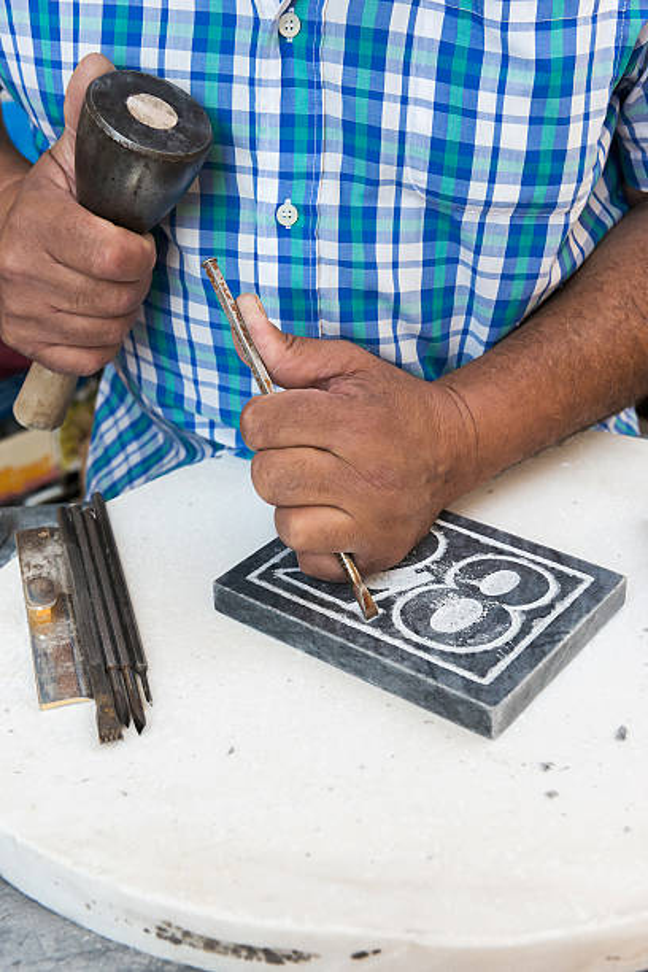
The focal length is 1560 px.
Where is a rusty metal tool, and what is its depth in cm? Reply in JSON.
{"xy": [267, 391], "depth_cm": 76.8}
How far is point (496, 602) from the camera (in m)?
0.736
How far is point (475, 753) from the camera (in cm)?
68.4
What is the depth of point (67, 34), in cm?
85.5
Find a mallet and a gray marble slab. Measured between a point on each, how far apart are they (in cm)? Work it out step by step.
Mallet: pixel (123, 186), depth ≈ 78.5 cm
Gray marble slab: pixel (440, 617), depth ≈ 72.8 cm
Difference across the image ≈ 26.2 cm
Depth difference = 78.5 - 72.8 = 5.7 cm
Straight-line distance = √(difference across the image² + depth difference²) = √(26.2² + 5.7²) = 26.8 cm
